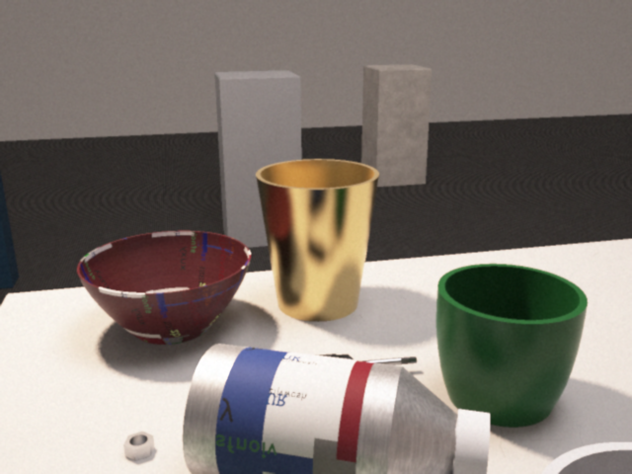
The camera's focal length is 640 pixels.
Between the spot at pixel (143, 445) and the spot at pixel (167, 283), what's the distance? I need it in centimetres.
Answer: 17.5 centimeters
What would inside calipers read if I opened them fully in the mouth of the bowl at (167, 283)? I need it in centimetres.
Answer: 11.0 centimeters
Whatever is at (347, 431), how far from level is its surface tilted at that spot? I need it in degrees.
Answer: 55°
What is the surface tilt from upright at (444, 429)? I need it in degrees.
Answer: 44°
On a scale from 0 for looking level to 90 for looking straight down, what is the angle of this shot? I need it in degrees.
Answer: 20°
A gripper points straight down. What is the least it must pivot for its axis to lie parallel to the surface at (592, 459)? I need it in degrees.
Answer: 1°
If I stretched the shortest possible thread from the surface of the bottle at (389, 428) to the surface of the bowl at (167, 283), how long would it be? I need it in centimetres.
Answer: 7.0 centimeters
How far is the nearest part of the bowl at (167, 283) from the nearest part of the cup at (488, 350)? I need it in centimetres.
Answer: 12.7 centimeters
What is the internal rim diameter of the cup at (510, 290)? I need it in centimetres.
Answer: 6.9 centimeters
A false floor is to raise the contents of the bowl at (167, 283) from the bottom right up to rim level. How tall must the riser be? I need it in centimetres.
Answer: 4.3 centimeters
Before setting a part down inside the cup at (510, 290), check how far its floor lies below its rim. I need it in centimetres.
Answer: 6.1 centimeters
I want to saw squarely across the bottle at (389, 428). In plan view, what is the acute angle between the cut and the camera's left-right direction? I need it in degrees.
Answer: 76°
